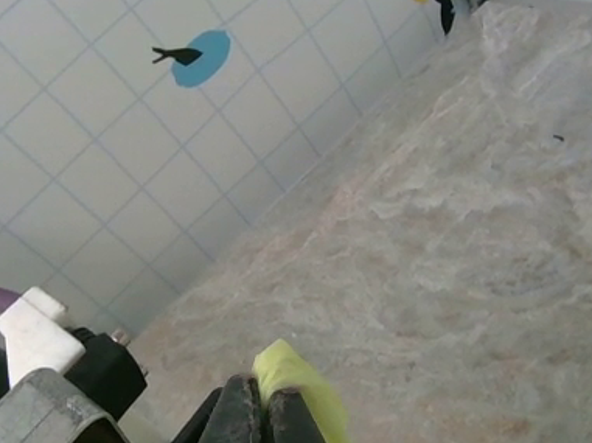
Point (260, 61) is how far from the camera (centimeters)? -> 75.4
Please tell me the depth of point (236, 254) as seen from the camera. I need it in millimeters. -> 759
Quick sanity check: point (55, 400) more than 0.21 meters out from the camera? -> No
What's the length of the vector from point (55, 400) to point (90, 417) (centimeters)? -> 1.0
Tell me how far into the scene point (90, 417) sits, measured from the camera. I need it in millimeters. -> 135
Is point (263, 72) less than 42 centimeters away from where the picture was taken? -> No
